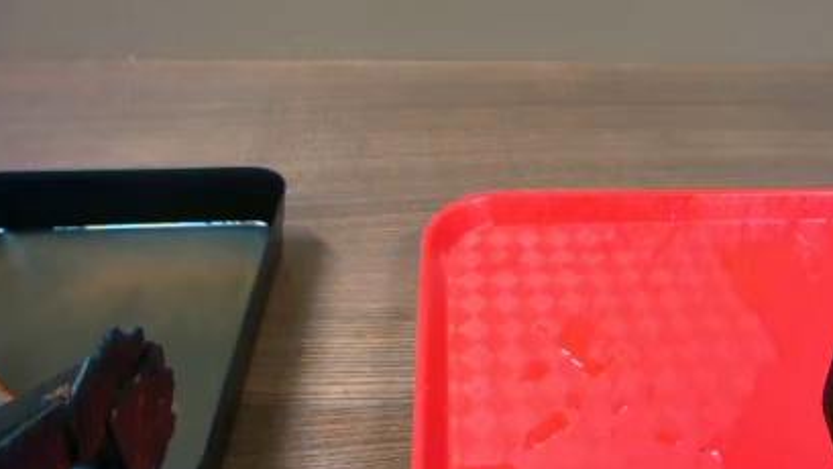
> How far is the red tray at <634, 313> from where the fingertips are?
26.2 cm, roughly.
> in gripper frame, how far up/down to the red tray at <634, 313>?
Shift 15.9 cm down.
